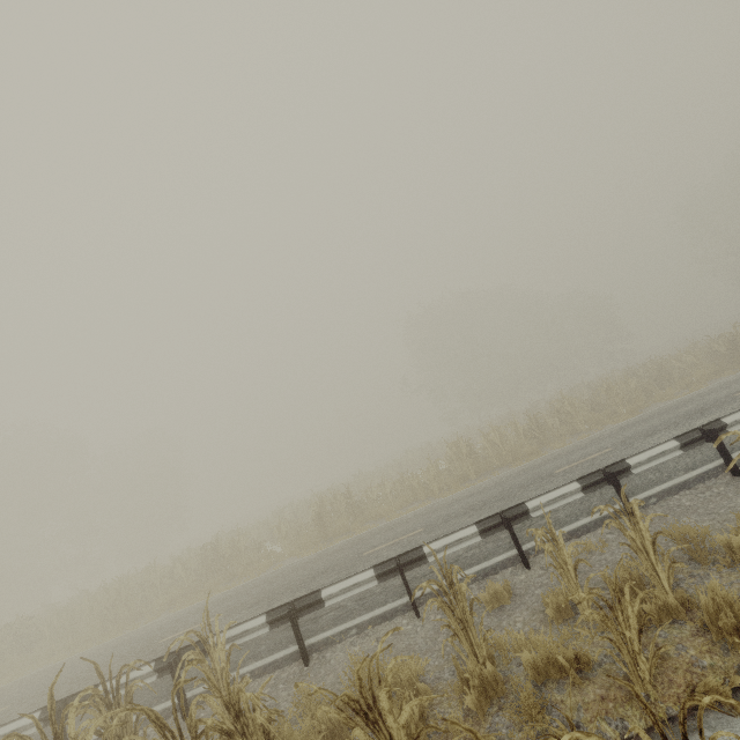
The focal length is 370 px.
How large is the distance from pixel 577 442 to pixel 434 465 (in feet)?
19.0

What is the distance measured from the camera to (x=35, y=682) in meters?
11.0

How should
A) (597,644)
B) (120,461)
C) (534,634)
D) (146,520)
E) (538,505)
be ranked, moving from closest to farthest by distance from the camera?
1. (597,644)
2. (534,634)
3. (538,505)
4. (146,520)
5. (120,461)

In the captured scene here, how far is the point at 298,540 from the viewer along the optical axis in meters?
16.5

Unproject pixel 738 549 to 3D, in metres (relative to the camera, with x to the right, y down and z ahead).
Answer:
(4.21, 2.06, 4.23)

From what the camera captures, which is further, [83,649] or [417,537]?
[83,649]

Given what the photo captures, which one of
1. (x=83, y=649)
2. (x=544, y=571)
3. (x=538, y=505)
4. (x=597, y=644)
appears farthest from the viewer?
(x=83, y=649)

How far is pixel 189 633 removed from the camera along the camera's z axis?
4945 mm

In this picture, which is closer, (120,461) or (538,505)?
(538,505)

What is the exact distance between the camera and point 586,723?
130 inches

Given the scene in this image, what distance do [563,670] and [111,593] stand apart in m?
19.0

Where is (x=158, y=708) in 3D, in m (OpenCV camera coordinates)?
(-3.63, 5.82, 6.37)

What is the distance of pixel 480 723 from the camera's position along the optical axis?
3648mm

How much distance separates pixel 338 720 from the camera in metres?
4.11

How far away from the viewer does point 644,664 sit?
304 cm

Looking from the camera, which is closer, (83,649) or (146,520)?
(83,649)

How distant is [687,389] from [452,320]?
3123cm

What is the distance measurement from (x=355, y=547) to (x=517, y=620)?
7162 millimetres

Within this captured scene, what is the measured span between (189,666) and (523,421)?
29.5 meters

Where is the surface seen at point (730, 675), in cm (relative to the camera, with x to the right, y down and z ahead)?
(319, 271, 328)
